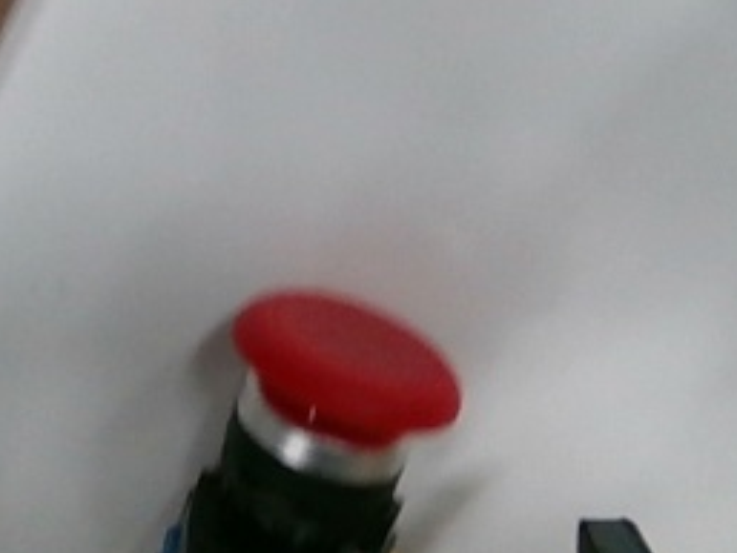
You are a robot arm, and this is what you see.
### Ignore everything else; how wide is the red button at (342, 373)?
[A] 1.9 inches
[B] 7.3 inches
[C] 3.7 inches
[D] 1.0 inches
D

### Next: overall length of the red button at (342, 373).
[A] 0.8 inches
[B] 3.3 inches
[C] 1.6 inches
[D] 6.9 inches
C

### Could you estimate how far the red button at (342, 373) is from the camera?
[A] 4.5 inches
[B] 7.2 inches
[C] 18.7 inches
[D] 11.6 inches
B

